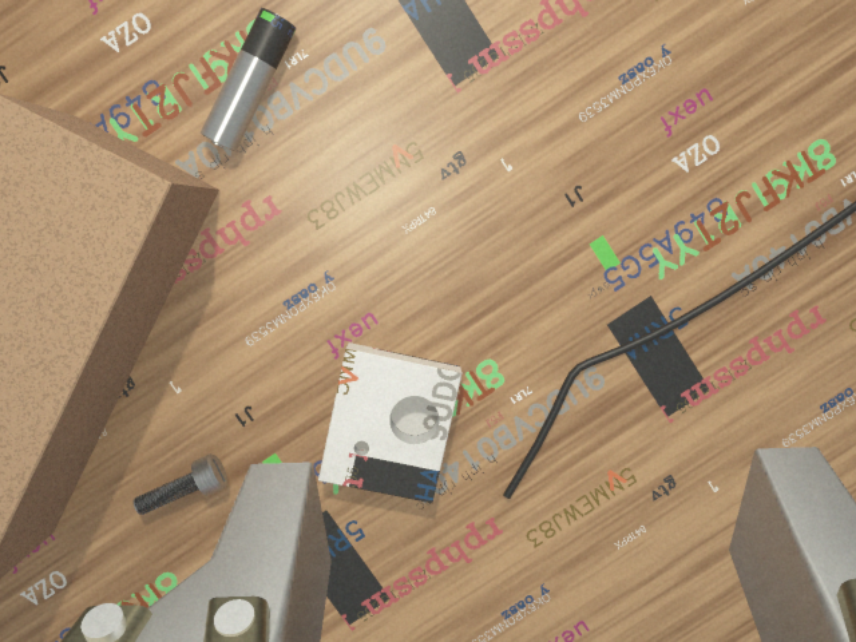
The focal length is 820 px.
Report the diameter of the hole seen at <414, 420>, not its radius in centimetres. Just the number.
2.4
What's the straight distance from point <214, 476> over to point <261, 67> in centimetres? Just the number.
19.7
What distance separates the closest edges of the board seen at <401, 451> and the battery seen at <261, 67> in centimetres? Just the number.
10.7
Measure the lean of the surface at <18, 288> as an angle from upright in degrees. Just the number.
90
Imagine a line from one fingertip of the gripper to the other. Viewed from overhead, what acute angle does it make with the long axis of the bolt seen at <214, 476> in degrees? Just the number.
22
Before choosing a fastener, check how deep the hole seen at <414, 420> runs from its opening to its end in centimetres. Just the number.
1.7
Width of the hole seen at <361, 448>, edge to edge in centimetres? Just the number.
0.8
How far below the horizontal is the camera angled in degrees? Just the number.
83
